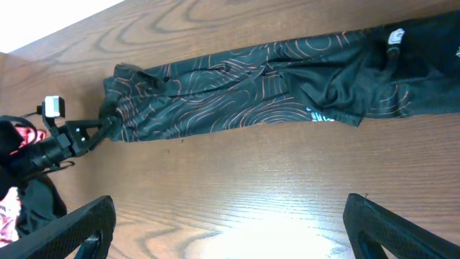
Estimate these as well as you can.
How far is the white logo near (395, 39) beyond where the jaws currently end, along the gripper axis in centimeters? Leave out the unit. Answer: 21.5
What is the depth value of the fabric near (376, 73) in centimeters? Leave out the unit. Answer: 28.2
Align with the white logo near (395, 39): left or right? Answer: right
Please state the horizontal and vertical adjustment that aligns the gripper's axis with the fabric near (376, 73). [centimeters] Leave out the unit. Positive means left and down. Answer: -18.0, -1.5
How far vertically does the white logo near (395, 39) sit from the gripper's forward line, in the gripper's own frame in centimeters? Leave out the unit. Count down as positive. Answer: -5.4
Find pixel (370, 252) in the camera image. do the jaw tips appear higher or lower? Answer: higher
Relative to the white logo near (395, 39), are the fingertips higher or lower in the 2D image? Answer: lower
